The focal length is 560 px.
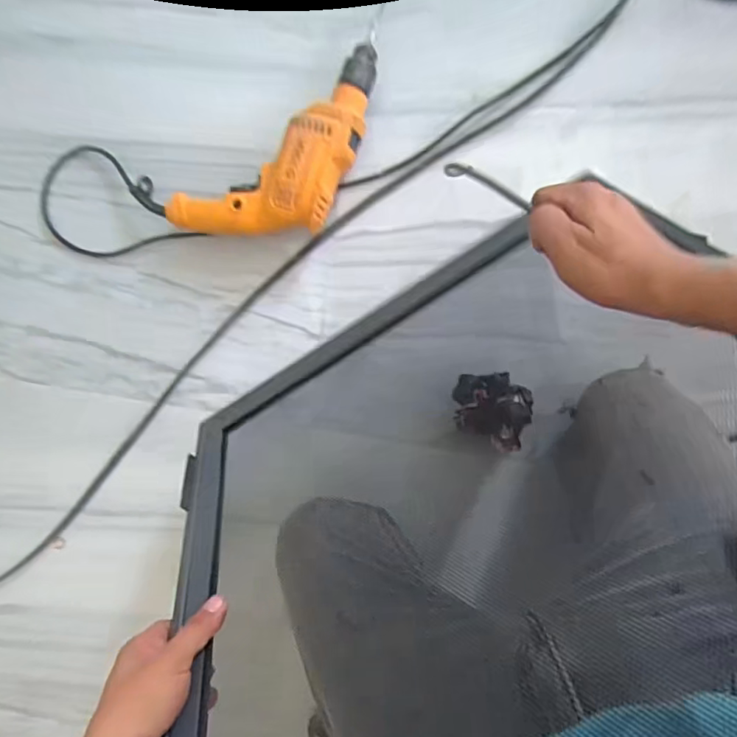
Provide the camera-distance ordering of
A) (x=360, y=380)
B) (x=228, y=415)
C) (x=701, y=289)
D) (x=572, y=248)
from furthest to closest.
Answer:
(x=360, y=380), (x=228, y=415), (x=572, y=248), (x=701, y=289)

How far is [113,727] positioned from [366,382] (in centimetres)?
42.5

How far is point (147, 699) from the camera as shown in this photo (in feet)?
1.178

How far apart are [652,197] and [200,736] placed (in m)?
0.715

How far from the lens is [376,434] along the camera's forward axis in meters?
0.689

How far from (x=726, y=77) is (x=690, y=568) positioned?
0.577 meters

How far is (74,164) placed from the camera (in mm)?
733

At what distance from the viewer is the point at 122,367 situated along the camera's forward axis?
74.1 cm

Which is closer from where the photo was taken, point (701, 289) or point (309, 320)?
point (701, 289)

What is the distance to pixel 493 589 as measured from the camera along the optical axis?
0.649 meters

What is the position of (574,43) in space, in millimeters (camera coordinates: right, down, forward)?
(242, -383, 656)

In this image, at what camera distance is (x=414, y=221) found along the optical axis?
2.339 ft

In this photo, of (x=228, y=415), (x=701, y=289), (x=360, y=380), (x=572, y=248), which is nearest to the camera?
(x=701, y=289)

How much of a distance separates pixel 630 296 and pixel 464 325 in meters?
0.342

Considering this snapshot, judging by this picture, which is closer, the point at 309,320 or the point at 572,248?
the point at 572,248

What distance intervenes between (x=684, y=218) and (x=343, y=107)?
0.437 metres

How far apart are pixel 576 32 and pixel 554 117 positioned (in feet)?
0.317

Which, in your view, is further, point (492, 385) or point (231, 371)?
point (231, 371)

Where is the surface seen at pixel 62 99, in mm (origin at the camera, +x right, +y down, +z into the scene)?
(-429, -377, 783)

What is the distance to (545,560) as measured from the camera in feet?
2.083

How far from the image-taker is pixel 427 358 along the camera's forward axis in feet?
2.244

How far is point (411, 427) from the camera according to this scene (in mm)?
688

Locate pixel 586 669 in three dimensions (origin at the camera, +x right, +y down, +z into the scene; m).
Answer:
(0.156, 0.215, 0.399)
